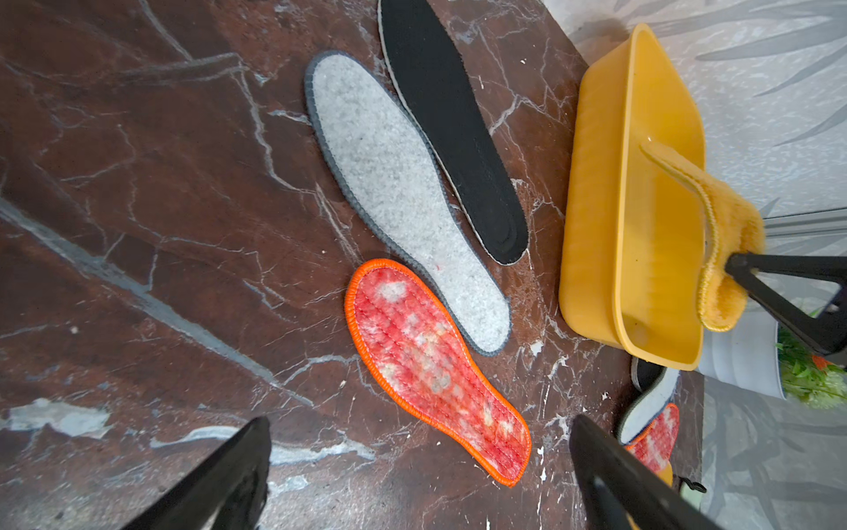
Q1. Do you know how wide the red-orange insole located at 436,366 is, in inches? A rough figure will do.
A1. 3 inches

